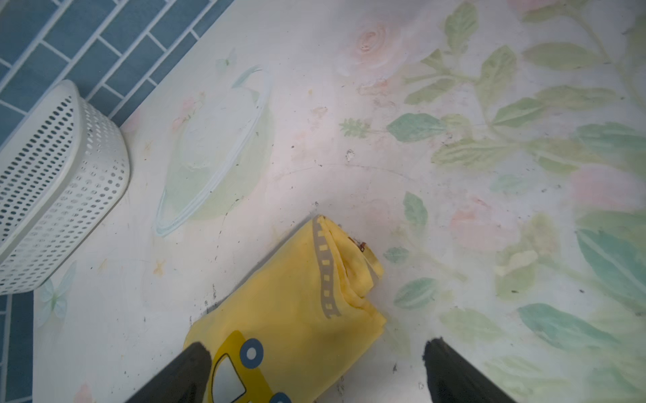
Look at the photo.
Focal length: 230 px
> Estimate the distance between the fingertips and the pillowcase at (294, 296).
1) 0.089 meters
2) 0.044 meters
1)
